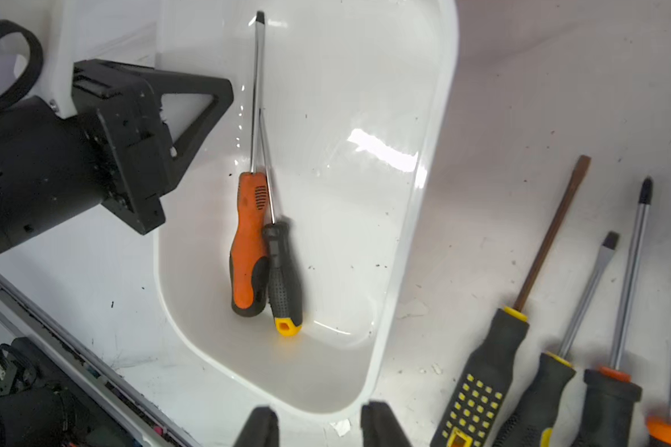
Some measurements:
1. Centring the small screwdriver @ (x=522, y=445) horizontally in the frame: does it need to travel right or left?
left
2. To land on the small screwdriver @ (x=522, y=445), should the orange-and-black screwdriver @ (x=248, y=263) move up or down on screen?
down
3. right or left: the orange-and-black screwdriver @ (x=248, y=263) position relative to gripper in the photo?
left
